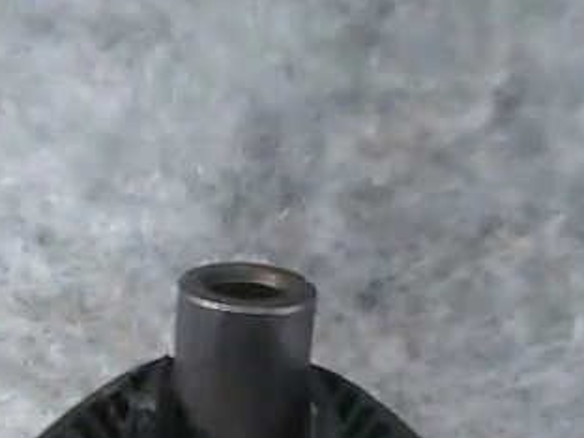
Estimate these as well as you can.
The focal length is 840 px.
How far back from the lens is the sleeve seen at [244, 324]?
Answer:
around 10.9 centimetres
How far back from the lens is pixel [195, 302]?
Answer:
around 11.1 centimetres
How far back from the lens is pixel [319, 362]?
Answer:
around 14.0 centimetres
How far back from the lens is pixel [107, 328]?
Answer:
around 13.9 centimetres
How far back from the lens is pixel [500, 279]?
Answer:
around 13.7 centimetres
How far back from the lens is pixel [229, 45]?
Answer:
around 13.0 centimetres
